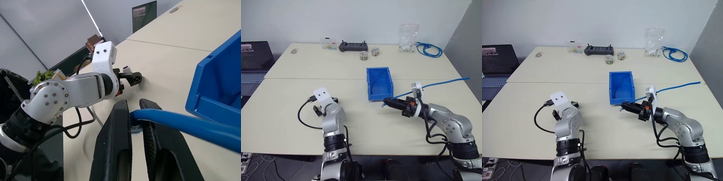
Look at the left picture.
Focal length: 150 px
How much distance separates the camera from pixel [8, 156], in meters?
Looks like 0.223 meters.
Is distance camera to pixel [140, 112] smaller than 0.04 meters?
no
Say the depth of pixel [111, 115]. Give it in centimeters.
Approximately 7.5 centimeters.
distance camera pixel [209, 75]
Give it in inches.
6.4 inches.
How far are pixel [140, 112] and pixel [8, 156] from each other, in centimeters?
Just about 24.9 centimeters.
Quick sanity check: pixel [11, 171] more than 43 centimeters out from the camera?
no
